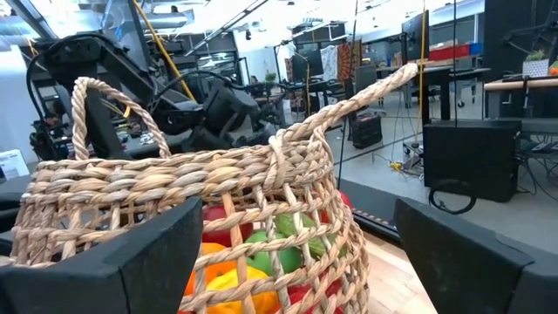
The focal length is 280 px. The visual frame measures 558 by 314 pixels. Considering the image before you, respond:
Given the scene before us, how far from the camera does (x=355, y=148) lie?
13.353ft

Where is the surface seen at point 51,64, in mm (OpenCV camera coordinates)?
(-408, -169, 506)

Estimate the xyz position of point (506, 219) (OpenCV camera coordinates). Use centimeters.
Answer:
(153.1, 40.6, 186.9)

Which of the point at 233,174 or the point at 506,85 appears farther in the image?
the point at 506,85

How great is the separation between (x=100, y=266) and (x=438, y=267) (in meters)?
0.088

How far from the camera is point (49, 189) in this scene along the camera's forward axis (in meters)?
0.182

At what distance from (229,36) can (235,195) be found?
18.926 feet

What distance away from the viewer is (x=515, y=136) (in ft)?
6.294

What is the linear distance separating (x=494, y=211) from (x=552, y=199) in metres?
0.446

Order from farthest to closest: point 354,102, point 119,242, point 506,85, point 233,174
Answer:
point 506,85, point 354,102, point 233,174, point 119,242

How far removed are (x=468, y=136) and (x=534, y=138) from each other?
1.912ft

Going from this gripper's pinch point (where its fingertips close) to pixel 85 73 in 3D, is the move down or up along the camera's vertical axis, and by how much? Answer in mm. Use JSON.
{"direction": "up", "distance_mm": 173}

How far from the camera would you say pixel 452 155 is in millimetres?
2210

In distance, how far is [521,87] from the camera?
194.9 centimetres

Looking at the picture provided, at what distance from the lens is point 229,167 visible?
19.0 cm

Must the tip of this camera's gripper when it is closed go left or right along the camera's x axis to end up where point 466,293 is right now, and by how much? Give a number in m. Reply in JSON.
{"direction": "right", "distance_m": 0.039}

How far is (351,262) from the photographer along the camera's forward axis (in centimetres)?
21.6

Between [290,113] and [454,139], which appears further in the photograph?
[290,113]

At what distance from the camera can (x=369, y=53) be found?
16.112 ft

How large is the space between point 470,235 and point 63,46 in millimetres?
634

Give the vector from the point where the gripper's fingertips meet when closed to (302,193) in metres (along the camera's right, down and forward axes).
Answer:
(0.008, 0.007, 0.098)

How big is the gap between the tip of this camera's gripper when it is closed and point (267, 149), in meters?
0.100

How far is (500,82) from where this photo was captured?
2092 millimetres

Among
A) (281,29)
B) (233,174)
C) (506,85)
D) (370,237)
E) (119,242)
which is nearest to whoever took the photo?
(119,242)

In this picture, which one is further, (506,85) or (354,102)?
(506,85)

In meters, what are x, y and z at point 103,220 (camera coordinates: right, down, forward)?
(-0.106, 0.038, 0.172)

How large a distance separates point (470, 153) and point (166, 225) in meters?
2.524
